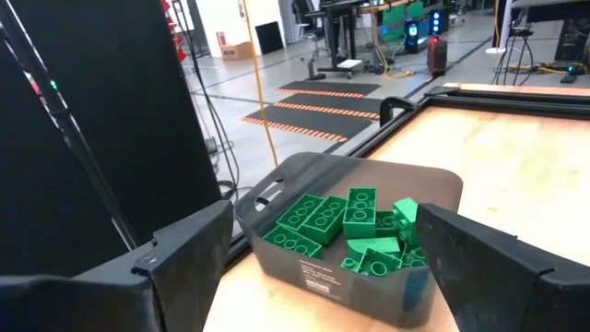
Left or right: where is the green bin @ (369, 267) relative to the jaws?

right

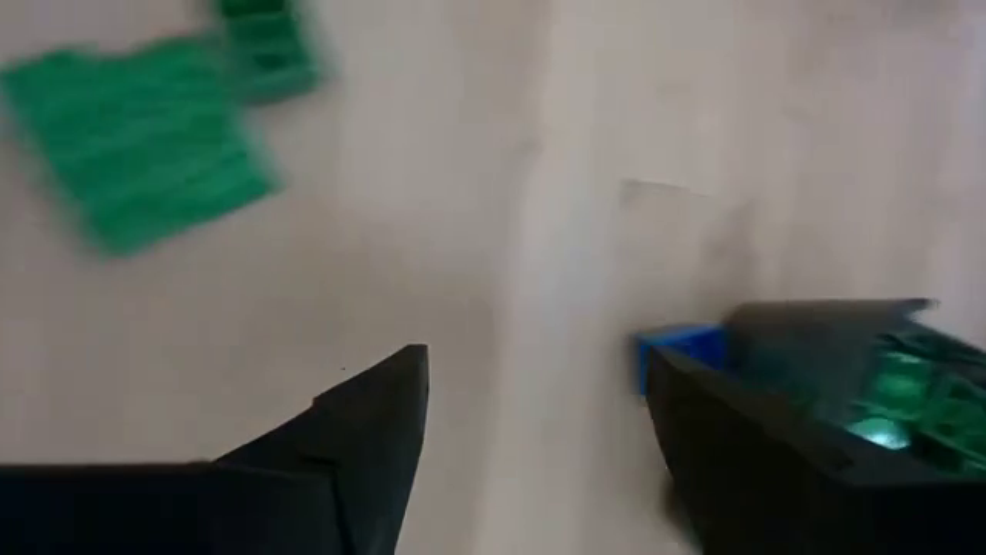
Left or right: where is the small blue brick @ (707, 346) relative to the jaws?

right

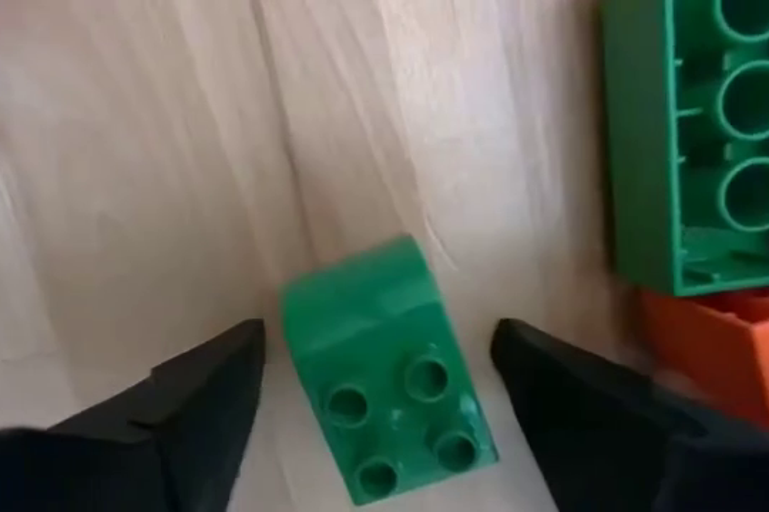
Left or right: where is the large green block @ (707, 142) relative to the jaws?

right

